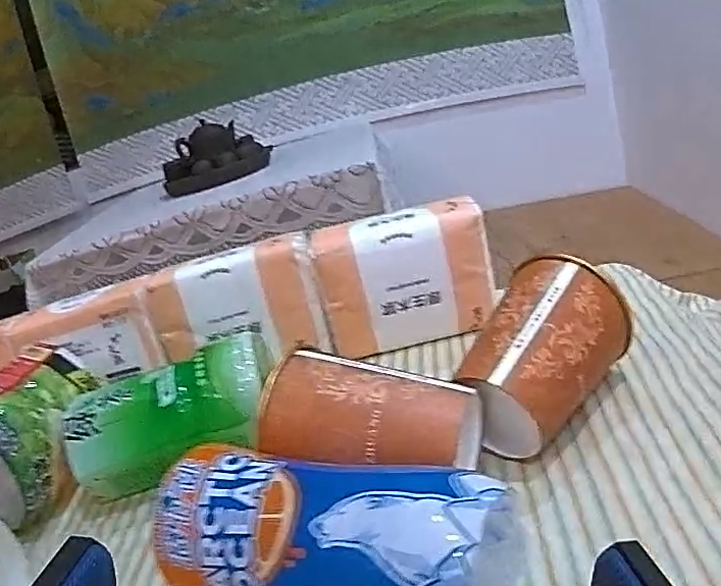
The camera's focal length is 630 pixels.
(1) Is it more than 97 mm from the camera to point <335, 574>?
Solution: yes
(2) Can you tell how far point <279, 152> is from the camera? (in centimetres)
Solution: 152.2 cm
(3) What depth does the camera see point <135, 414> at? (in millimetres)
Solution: 309 mm
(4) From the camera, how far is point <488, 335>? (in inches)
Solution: 11.3 in
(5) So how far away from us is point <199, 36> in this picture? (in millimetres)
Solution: 1609 mm
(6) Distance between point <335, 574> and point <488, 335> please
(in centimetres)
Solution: 14.6 cm
